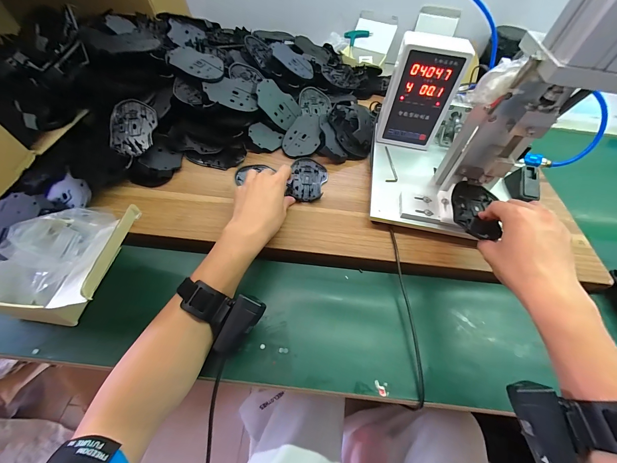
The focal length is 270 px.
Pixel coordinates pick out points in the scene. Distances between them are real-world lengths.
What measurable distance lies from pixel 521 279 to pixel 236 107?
52.2 cm

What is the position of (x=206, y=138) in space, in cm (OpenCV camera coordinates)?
(-20.0, -18.3, 52.7)

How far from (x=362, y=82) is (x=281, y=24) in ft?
1.30

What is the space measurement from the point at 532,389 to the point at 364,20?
99.1cm

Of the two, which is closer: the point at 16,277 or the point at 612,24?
the point at 612,24

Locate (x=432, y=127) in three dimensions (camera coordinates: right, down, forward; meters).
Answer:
(0.237, -0.200, 0.515)

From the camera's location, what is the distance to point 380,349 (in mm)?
369

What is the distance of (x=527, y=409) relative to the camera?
0.799 ft

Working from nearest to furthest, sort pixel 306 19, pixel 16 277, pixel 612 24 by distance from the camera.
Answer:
pixel 612 24
pixel 16 277
pixel 306 19

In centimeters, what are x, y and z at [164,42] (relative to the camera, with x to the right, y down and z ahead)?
(-31.0, -40.8, 57.9)

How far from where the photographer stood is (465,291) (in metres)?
0.43

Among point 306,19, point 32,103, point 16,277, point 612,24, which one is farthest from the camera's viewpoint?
point 306,19

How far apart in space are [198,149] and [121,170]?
0.14 m

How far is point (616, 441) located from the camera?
0.21 metres

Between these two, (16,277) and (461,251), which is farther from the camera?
(461,251)

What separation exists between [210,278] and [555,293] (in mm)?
360

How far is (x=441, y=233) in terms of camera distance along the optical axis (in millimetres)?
438

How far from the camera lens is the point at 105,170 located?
431mm

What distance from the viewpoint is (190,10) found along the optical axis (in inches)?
32.76

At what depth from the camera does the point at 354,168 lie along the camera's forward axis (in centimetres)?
54.3

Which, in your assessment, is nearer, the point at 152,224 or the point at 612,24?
the point at 612,24

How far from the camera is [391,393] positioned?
33.8cm

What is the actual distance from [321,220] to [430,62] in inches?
12.18
